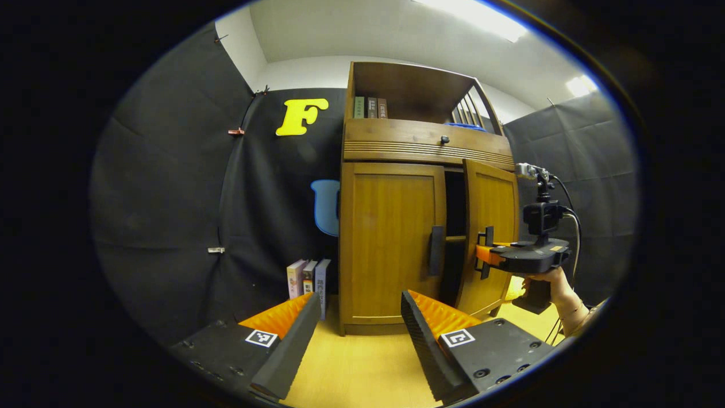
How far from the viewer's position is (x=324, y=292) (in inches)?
21.56

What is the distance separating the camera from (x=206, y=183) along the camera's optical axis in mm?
626

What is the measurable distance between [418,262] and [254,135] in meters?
1.078

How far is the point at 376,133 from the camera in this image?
47.9cm

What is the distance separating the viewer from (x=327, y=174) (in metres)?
0.906

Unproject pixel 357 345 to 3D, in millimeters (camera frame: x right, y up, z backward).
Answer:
(-14, -509, -418)

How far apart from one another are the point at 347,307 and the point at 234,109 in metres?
1.252

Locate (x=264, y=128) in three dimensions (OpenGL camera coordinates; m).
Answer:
(-0.569, 0.504, -0.881)

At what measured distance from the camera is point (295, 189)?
87.5cm

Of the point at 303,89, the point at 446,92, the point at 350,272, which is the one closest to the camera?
the point at 350,272

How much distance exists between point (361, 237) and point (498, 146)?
0.561 m

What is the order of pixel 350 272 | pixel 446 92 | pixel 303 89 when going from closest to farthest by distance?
pixel 350 272 → pixel 446 92 → pixel 303 89

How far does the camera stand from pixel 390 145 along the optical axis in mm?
471

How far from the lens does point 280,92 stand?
0.965 meters

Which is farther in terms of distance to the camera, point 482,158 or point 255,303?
point 255,303

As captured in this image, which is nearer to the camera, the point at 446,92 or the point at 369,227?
the point at 369,227

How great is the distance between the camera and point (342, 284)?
0.438m

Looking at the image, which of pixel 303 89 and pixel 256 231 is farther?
pixel 303 89

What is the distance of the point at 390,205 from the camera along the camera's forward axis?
0.459 meters

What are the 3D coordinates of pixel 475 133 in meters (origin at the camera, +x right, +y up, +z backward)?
(0.368, 0.263, -0.476)

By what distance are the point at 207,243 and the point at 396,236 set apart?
82.0cm

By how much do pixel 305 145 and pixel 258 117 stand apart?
424 millimetres

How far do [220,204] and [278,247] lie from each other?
15.49 inches
